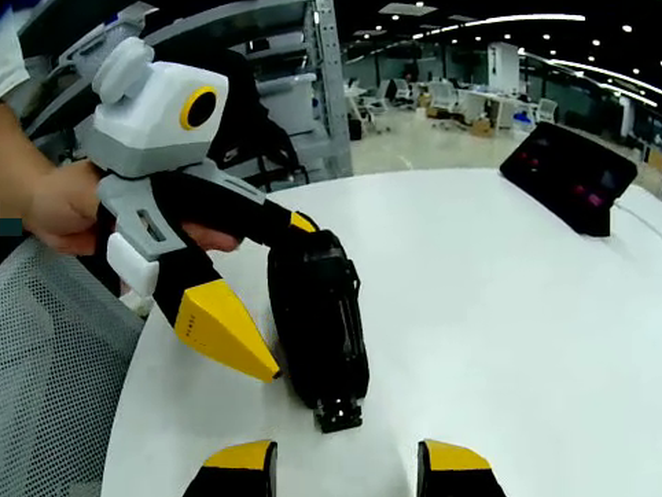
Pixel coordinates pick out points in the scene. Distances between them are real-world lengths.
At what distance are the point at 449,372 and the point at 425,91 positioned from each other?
532.9 centimetres

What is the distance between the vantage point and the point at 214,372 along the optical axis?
0.206m

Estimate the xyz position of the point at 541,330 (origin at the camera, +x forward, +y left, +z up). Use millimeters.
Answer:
(185, -172, -60)

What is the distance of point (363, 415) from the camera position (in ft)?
0.530

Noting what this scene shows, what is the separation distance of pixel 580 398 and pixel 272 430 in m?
0.220

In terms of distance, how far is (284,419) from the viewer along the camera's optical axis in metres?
0.166

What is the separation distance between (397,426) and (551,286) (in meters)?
0.206

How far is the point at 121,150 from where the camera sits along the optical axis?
0.113 metres

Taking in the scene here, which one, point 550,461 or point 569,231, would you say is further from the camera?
point 569,231

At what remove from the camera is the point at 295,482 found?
0.418 ft

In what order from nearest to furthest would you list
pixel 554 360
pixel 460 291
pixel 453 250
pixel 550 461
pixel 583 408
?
pixel 550 461, pixel 583 408, pixel 554 360, pixel 460 291, pixel 453 250

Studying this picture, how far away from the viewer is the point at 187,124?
13.4 centimetres

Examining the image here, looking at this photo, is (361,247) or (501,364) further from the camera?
(361,247)

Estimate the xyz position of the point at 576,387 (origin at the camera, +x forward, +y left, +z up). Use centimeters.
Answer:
(13.5, -17.8, -9.2)

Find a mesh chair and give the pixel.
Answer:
(0, 402)

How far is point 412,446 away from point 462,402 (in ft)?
0.148

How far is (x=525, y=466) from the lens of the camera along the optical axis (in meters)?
0.104

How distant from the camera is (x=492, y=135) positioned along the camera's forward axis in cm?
343.1
